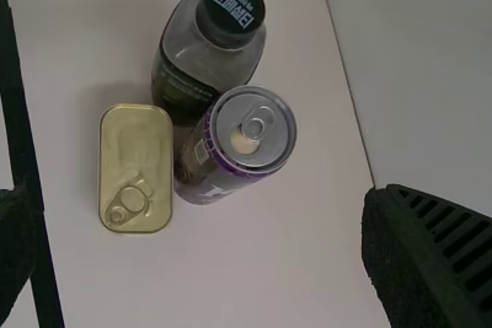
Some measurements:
Question: Which of the black cap at (230, 9) or the can at (241, 141) sits with a smaller gap to the image's upper border?
Answer: the black cap

Question: If the image were displayed upside down on a monitor, which of the can at (241, 141) or the dark bottle at (212, 46) would a viewer see further down the screen?
Answer: the dark bottle

Question: For a person standing where the camera is and facing the same way, which hand, right or left, is nearer to the gold-lidded tin at (135, 135)?
Answer: left

